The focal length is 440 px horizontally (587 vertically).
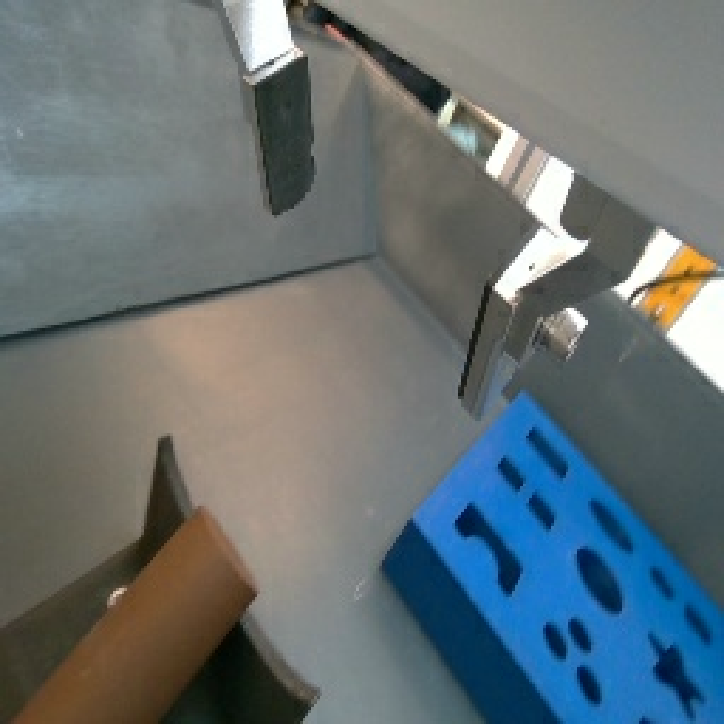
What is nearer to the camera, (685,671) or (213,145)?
(685,671)

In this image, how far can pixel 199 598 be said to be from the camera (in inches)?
6.90

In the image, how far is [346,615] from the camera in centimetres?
29.7

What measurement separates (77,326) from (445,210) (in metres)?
0.427

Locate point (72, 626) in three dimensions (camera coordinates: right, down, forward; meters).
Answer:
(-0.142, 0.100, 0.221)

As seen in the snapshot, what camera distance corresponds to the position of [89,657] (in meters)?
0.169

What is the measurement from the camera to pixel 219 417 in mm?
345

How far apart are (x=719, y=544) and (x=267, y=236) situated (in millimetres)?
526

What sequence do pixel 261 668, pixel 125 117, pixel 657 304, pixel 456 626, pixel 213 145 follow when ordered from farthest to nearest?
1. pixel 657 304
2. pixel 213 145
3. pixel 125 117
4. pixel 456 626
5. pixel 261 668

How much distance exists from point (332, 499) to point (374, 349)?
17.6cm

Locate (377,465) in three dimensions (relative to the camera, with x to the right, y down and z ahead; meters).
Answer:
(0.021, 0.069, 0.391)

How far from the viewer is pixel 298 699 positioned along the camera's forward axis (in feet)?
0.613

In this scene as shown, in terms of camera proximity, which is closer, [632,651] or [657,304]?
[632,651]

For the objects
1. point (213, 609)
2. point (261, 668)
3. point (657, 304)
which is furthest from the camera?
point (657, 304)

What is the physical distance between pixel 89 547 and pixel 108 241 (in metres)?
0.187

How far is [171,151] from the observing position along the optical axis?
39.4 cm

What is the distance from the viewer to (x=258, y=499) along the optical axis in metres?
0.319

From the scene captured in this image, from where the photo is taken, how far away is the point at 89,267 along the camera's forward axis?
1.113ft

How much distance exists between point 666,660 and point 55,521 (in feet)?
1.457

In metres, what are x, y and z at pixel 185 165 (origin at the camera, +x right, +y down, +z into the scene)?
(-0.155, -0.136, 0.404)

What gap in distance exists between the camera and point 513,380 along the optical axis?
0.544 m

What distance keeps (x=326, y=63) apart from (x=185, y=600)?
0.522m

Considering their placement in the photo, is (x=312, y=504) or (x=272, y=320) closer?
(x=312, y=504)
